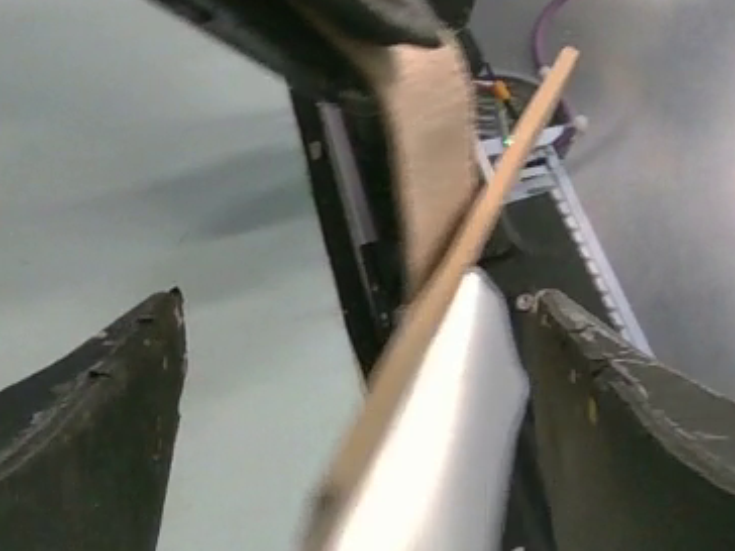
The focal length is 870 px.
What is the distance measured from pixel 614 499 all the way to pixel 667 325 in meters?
0.379

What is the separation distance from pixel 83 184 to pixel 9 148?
6.7cm

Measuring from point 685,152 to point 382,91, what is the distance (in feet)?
1.475

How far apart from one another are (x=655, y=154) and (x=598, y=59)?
0.288ft

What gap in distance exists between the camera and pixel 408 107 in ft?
0.402

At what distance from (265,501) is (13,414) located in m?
0.343

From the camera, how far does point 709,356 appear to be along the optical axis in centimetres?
44.5

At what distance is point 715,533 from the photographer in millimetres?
72

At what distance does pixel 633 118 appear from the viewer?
21.23 inches

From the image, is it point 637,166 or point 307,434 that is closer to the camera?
point 307,434

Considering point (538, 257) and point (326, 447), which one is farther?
point (538, 257)

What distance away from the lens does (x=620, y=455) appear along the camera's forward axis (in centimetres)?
9.8

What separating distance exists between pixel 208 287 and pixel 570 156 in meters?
0.229

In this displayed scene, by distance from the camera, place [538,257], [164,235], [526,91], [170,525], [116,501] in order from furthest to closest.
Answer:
[526,91]
[164,235]
[538,257]
[170,525]
[116,501]

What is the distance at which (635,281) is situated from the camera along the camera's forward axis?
0.473 m

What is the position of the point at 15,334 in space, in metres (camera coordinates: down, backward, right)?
(0.032, -0.483, -0.195)

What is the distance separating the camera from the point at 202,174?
1.768 feet

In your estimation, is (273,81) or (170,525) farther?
(273,81)

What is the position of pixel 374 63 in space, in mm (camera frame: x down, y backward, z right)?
(-29, -115, 1)

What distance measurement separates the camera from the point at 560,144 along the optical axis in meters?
0.528

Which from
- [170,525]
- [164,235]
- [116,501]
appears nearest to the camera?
[116,501]

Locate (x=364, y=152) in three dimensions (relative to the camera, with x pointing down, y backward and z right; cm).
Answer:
(-7.7, -53.5, -0.2)

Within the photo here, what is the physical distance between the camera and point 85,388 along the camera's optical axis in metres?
0.100
